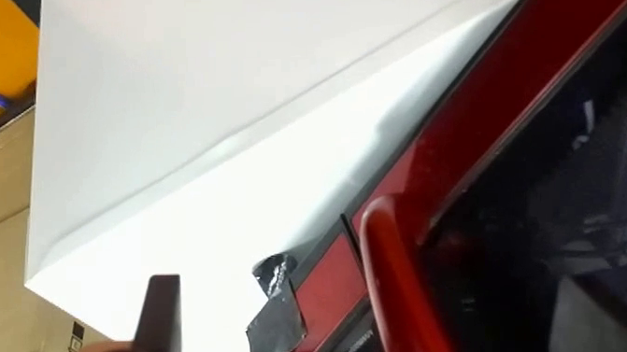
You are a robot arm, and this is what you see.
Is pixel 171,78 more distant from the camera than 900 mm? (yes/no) No
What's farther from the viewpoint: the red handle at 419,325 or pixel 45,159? It's pixel 45,159.
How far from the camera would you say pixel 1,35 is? It's roughly 1391 mm from the lens.
